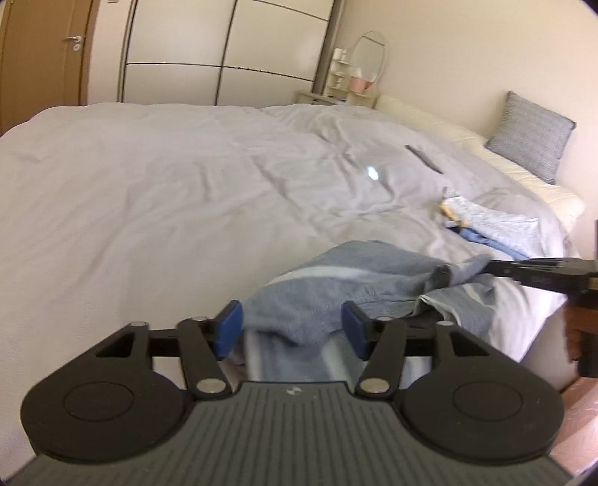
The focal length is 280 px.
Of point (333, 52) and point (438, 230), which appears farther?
point (333, 52)

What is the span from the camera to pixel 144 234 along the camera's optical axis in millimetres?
345

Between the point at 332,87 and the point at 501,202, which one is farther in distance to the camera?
the point at 332,87

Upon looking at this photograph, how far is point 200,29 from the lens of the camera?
1.47 metres

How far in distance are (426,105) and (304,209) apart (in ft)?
4.97

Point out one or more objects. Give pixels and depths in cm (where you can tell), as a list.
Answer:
- wardrobe (224, 52): 168.3 cm
- crumpled blue garment (336, 284)
- bed (150, 194)

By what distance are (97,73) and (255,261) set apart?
1951mm

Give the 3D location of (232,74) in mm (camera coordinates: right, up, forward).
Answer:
(-506, 1301, 1831)

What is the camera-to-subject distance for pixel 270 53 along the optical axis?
1864 millimetres

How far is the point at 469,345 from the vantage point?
0.236 ft

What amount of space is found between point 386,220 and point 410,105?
146.8 centimetres

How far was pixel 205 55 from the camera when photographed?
5.312 ft

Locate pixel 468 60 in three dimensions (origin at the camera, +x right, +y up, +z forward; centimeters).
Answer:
(101.6, 108.8, 116.5)

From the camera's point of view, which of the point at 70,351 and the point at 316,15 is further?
the point at 316,15

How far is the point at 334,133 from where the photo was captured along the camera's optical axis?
3.040 ft

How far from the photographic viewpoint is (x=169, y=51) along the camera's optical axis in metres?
1.46

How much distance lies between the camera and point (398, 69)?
159.7cm

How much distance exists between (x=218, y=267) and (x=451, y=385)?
0.30 metres
